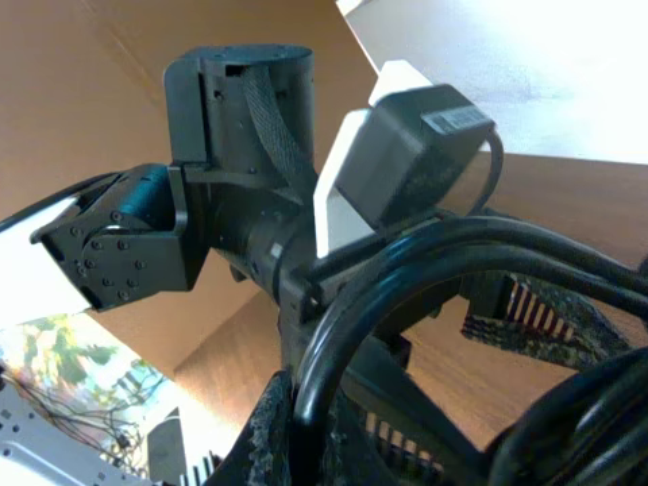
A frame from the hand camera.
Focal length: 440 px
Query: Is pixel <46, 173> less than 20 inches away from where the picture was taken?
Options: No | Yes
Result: No
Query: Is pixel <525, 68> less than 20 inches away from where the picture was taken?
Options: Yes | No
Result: No
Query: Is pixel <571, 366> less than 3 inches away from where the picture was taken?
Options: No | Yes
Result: No
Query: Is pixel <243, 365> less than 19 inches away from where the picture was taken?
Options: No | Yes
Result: No
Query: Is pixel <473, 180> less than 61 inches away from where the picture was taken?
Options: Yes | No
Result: Yes
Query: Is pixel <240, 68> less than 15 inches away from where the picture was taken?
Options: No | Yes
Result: Yes
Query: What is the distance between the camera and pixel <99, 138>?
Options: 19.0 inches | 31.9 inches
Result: 31.9 inches
